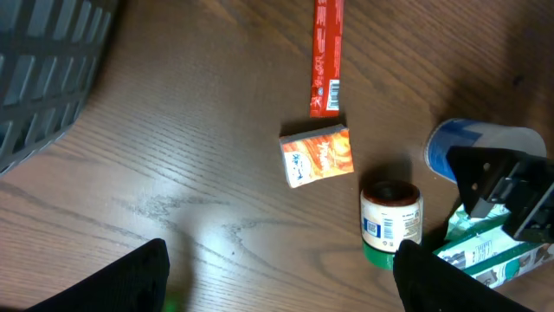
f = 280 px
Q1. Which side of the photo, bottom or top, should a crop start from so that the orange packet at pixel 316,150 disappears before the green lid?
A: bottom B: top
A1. B

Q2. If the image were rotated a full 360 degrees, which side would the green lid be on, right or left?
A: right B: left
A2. A

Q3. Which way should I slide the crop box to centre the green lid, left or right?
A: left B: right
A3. B

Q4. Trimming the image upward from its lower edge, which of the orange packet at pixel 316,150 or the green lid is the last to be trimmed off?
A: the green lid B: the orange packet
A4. B

